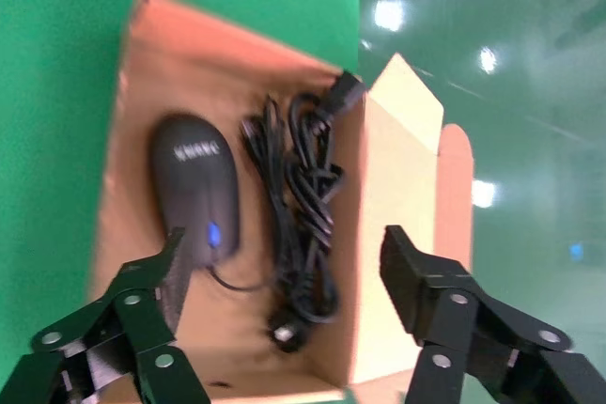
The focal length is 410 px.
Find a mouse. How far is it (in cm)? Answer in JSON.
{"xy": [194, 178], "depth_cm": 26.8}
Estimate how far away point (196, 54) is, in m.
0.299
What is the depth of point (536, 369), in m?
0.093
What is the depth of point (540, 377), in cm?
9.2
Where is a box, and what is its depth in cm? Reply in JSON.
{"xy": [200, 68], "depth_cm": 30.5}
